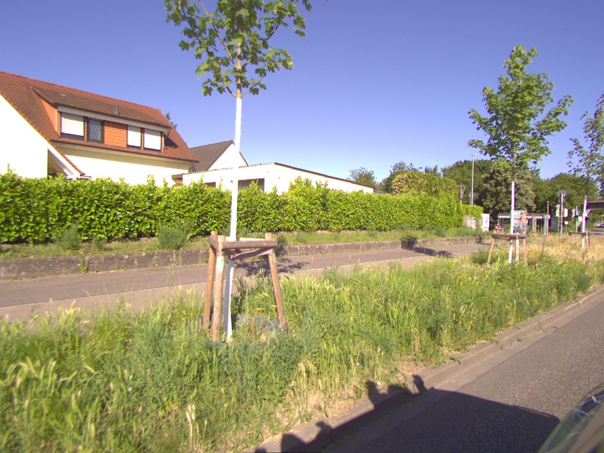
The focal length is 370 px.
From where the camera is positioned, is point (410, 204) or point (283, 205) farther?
point (410, 204)

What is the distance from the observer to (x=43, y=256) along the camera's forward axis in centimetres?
683

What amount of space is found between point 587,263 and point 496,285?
170 inches

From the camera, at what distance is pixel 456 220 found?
26737mm

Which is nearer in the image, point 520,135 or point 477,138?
point 520,135

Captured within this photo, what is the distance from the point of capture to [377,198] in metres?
18.1

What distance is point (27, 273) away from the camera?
6.64 m

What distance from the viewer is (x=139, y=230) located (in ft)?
31.0

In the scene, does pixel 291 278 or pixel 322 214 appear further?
pixel 322 214

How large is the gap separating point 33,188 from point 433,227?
847 inches

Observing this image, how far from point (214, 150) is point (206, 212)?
3472 cm

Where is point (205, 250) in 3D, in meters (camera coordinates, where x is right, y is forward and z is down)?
(-2.43, 9.31, 0.58)

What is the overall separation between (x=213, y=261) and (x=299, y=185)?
11.4m

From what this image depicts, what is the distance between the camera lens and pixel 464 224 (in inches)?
1071

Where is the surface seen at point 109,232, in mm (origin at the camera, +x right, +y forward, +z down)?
(-4639, 8820, 141)

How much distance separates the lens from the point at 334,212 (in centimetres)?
1568

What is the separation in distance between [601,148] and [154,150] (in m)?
20.2

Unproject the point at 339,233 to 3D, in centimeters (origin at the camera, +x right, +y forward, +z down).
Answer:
(148, 1502, 25)

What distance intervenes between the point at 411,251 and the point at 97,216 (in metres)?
10.7

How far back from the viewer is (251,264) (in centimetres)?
920

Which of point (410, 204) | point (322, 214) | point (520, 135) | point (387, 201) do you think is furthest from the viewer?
point (410, 204)

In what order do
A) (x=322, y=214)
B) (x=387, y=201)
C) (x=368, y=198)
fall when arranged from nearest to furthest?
(x=322, y=214), (x=368, y=198), (x=387, y=201)

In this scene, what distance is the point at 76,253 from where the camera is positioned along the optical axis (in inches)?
287
